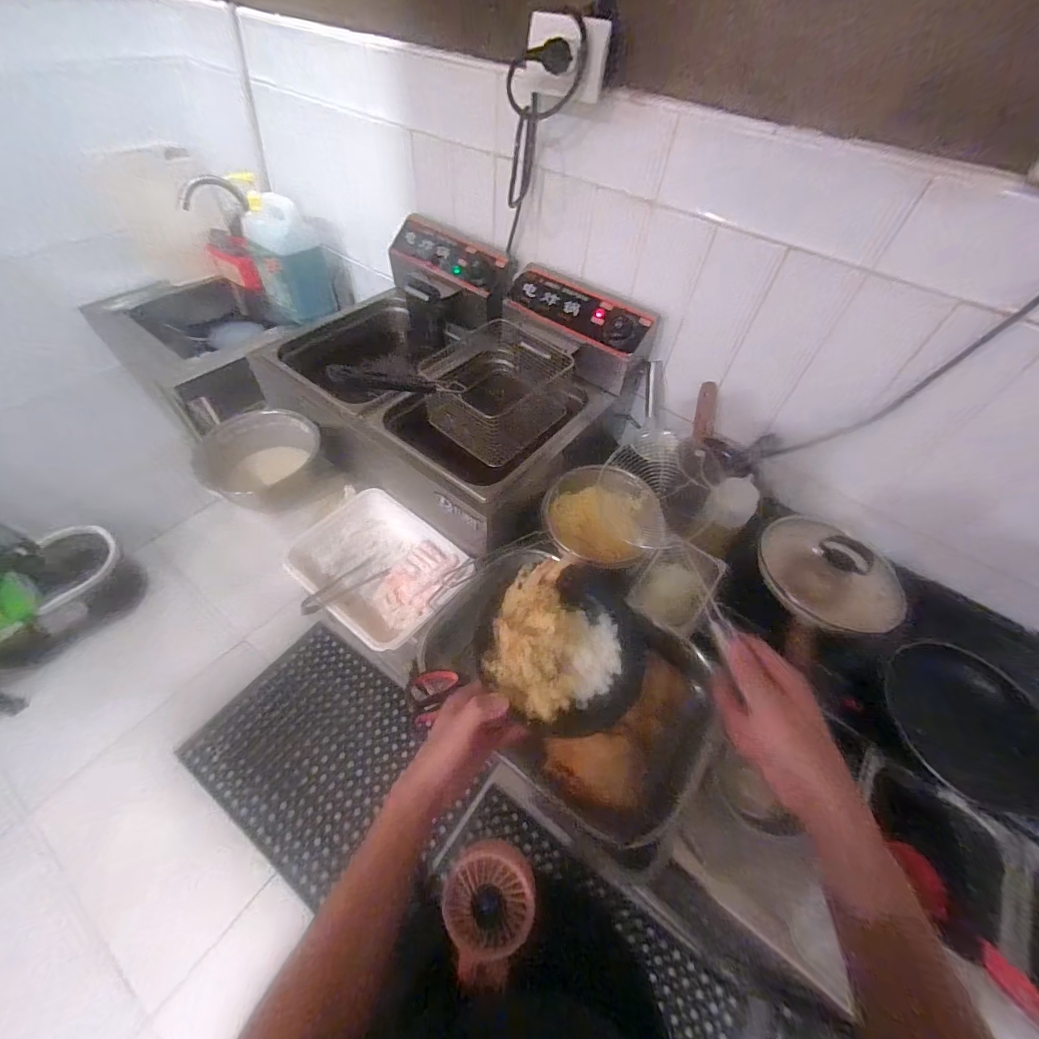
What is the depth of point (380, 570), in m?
0.678
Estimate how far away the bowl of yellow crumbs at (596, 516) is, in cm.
71.9
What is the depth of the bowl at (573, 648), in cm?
48.6
